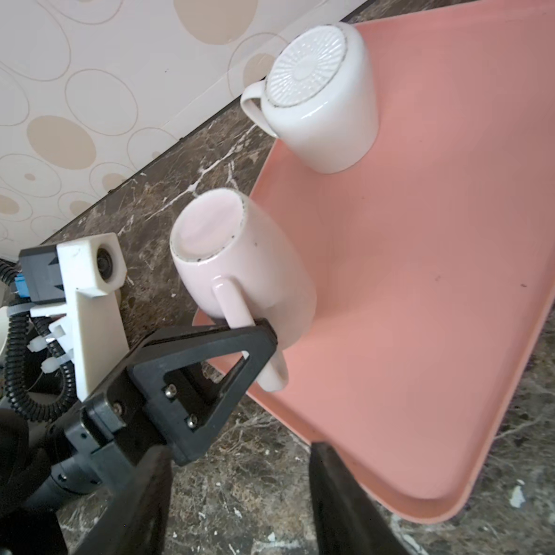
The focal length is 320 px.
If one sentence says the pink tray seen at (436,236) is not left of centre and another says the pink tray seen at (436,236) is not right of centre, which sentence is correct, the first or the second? the first
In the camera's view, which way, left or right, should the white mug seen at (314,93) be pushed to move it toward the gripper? left
